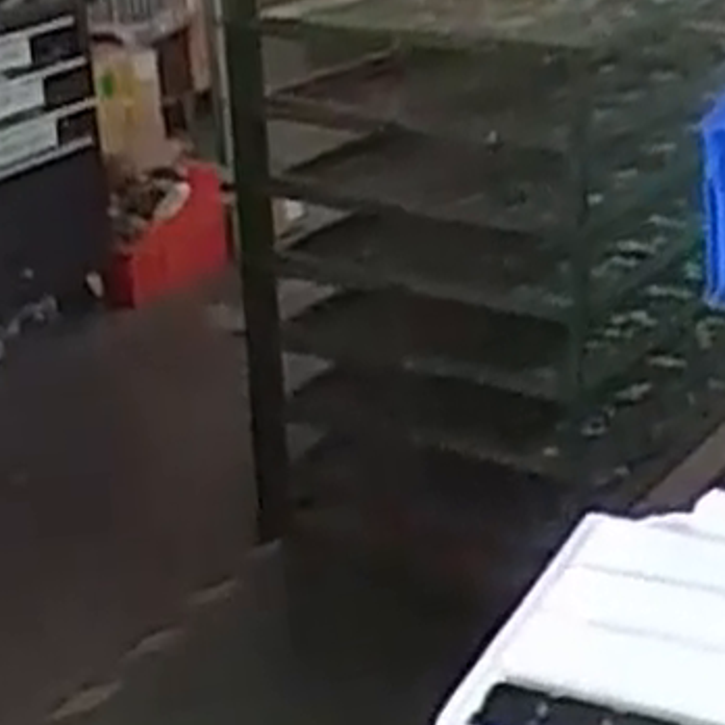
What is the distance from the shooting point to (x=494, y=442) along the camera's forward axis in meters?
2.65

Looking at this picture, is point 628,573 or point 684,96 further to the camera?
point 684,96

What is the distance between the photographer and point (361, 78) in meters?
2.45

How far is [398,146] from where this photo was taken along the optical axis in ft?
7.61

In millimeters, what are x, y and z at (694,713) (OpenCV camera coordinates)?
(179, 190, 864)

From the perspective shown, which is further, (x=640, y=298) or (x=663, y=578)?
(x=640, y=298)

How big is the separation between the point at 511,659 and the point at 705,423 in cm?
210.6

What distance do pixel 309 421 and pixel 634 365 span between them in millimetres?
573

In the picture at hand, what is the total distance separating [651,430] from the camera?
9.219 feet

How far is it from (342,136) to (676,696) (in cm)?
164.3

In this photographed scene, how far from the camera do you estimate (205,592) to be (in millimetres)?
2804

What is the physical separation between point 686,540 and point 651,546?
2.9 centimetres

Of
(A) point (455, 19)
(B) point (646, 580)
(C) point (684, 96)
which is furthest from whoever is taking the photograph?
(C) point (684, 96)

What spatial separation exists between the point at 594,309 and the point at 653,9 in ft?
1.62

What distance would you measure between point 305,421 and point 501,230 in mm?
577

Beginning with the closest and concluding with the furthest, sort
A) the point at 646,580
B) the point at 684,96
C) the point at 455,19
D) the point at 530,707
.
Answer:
1. the point at 530,707
2. the point at 646,580
3. the point at 455,19
4. the point at 684,96

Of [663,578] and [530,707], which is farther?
[663,578]

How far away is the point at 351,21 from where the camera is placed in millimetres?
2342

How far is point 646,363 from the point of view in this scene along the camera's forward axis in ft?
8.58

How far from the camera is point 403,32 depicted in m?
2.34

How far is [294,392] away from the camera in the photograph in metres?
2.73

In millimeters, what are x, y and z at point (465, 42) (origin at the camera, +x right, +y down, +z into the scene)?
(148, -459, 2308)

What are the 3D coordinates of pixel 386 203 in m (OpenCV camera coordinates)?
(0.036, -0.239, 2.432)
